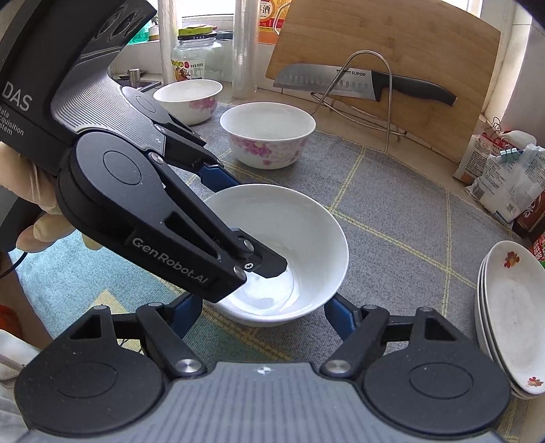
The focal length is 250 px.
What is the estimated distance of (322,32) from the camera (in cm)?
30.8

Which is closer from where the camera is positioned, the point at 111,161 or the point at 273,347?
the point at 111,161

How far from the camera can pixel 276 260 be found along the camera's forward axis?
148 millimetres

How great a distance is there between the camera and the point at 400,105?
0.295 metres

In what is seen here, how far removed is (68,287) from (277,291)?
7.64 inches

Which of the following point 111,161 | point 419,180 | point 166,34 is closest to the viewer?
point 111,161

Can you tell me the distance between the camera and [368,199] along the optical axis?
0.910 ft

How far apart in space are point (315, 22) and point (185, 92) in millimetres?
258

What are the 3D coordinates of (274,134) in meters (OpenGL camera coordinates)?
(0.015, 0.134, -0.322)

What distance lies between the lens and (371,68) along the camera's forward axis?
0.291 meters

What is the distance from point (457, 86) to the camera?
0.234 meters

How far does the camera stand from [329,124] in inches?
15.36

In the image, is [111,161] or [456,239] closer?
[111,161]

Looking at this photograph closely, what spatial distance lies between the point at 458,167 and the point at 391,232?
0.231 meters

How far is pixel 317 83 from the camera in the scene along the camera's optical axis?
1.141 feet

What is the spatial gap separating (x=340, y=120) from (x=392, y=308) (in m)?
0.344

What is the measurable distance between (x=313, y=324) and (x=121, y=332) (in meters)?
0.142

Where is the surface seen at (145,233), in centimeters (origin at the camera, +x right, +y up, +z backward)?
(-3.8, 0.0, -7.5)

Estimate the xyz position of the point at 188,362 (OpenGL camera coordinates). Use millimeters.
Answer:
(-19, -32, -55)

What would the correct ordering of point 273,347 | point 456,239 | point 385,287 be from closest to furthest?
point 273,347
point 385,287
point 456,239

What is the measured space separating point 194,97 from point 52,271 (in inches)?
13.87

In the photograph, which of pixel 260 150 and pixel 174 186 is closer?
pixel 174 186

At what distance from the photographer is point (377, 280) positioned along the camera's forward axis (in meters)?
0.210
